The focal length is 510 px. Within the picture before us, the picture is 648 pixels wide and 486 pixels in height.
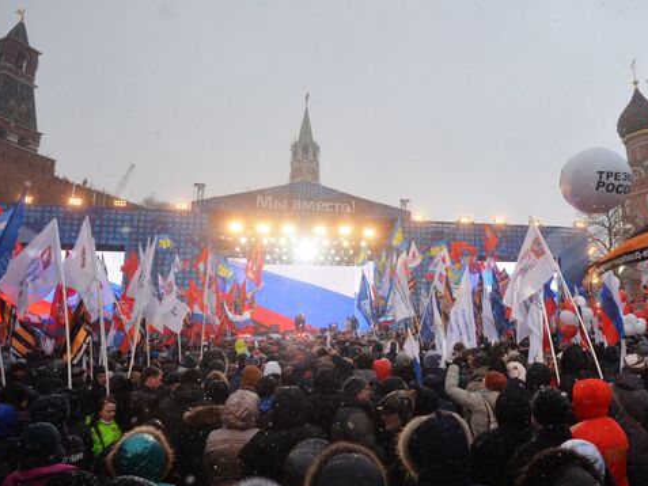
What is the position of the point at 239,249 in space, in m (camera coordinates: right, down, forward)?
(-5.90, 0.49, 38.52)

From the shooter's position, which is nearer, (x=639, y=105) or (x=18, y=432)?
(x=18, y=432)

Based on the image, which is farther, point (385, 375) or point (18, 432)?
point (385, 375)

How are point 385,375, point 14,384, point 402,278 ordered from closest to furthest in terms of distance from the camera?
1. point 14,384
2. point 385,375
3. point 402,278

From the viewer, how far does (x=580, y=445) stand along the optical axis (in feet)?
10.0

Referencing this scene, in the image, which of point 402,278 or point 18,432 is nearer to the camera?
point 18,432

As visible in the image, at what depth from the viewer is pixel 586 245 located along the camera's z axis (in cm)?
2960

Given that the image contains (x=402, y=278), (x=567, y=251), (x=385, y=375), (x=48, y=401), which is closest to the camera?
(x=48, y=401)

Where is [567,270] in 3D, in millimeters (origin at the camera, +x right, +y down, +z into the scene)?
(13950, 1597, 27780)

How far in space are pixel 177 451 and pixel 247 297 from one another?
59.5ft

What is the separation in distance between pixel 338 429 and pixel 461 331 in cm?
505

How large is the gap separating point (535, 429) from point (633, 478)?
1458 mm

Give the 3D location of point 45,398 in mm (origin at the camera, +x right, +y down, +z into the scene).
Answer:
(-2195, 1255, 4446)

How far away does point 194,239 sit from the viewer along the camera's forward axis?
36982mm

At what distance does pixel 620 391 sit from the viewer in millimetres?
4443

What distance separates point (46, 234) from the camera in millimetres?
9005

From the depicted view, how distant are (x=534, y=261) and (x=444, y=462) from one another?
5422mm

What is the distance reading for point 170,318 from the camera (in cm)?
1488

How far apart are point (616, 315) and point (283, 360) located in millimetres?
6527

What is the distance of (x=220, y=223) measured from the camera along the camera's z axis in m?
37.9

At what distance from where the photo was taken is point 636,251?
5876 mm

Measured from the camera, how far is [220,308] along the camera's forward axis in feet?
73.0

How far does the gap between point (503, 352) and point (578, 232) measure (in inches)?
1225
